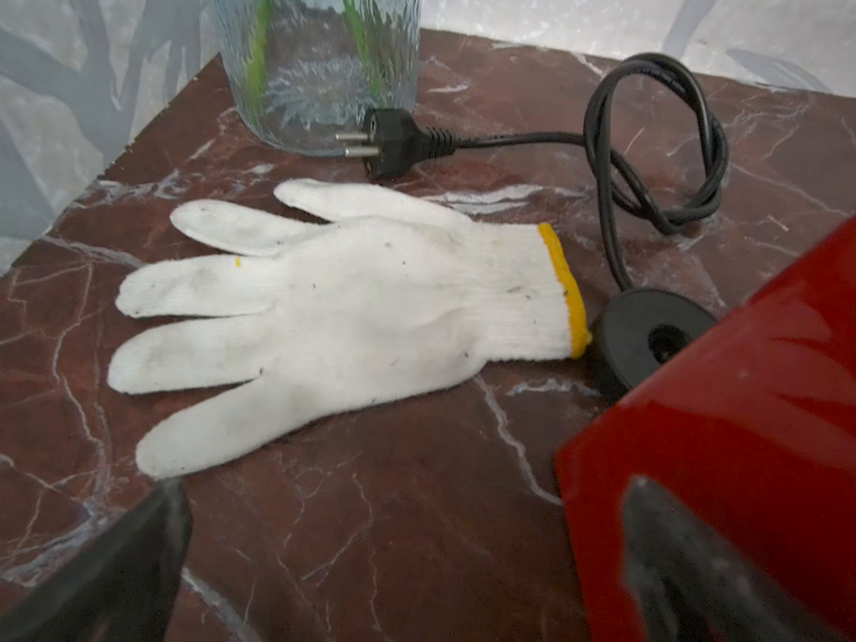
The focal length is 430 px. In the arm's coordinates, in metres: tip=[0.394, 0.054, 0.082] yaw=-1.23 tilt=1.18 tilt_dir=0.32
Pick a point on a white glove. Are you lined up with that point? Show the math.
White glove: at (344, 314)
Spot straight below the gripper: (395, 557)
Offset right in the image ≈ -0.025 m
Offset up in the image ≈ 0.084 m
Image right, in the arm's axes = (cos(yaw), sin(yaw)) = (cos(-1.23), sin(-1.23)) = (0.334, -0.942)
Image up, in the arm's axes = (-sin(yaw), cos(yaw)) = (0.942, 0.334)
Move = offset right × image right + offset up × image up = -0.025 × (0.334, -0.942) + 0.084 × (0.942, 0.334) = (0.071, 0.052) m
New position = tip + move = (0.394, 0.054) + (0.071, 0.052) = (0.465, 0.106) m
Distance to move = √(0.071² + 0.052²) = 0.088 m
Lined up (within 0.02 m)? 0.088 ≥ 0.02, so no
